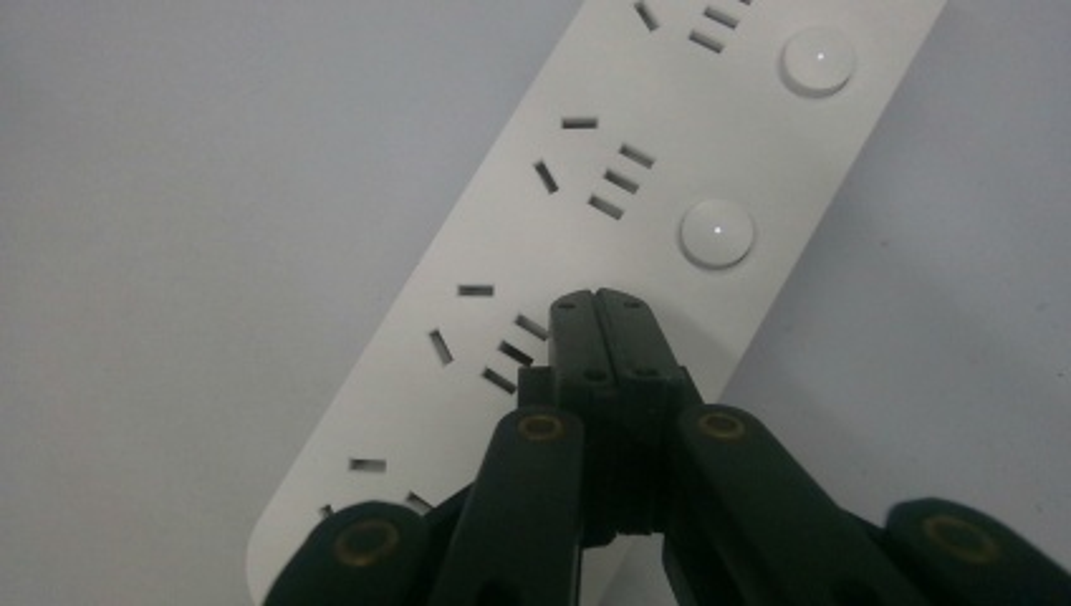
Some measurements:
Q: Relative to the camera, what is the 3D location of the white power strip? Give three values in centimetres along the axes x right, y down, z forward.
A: (2.5, -2.5, 11.3)
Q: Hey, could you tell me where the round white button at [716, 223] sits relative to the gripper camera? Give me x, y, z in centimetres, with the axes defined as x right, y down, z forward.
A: (3.6, -1.6, 11.0)
